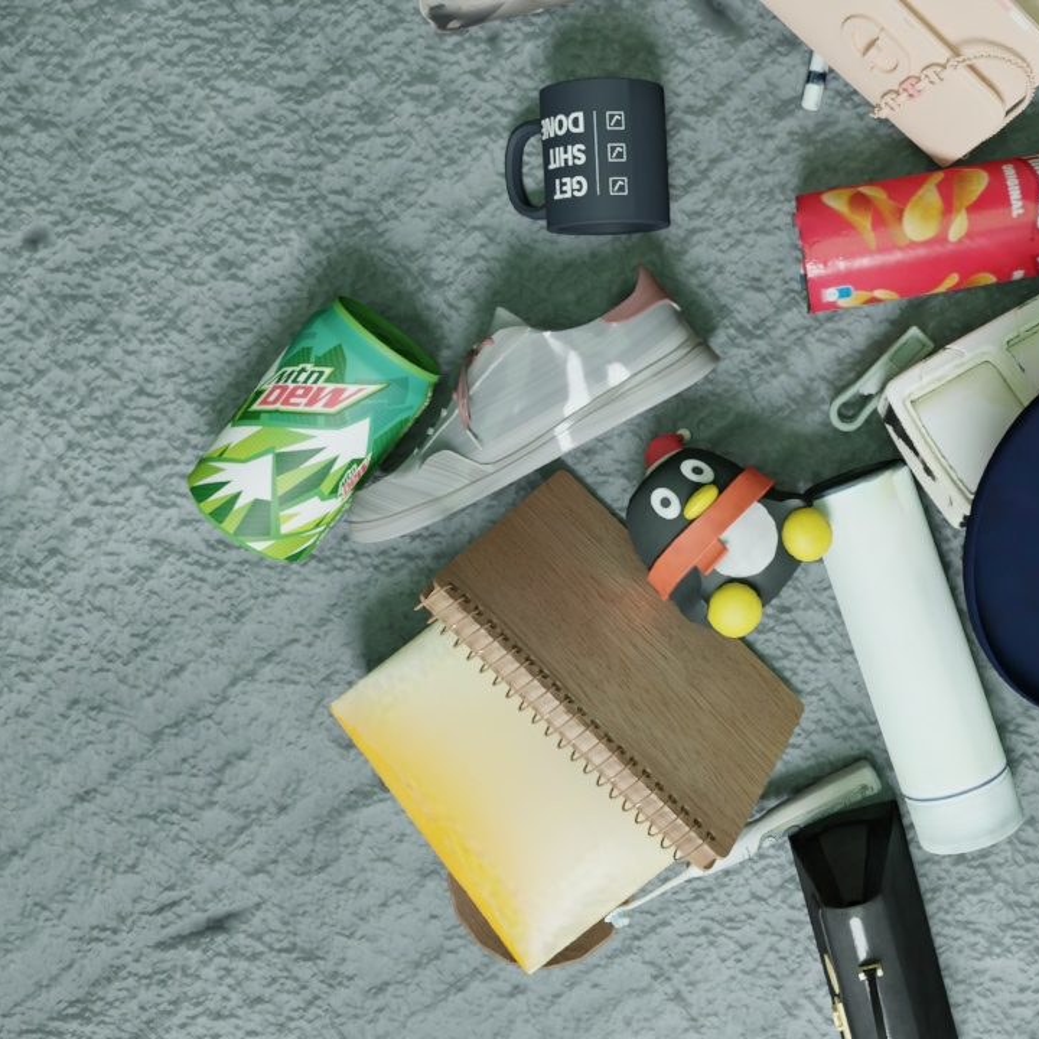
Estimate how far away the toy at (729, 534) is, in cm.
76.7
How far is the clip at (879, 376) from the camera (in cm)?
78.4
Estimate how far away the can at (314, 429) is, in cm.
77.8
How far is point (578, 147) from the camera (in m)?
0.73
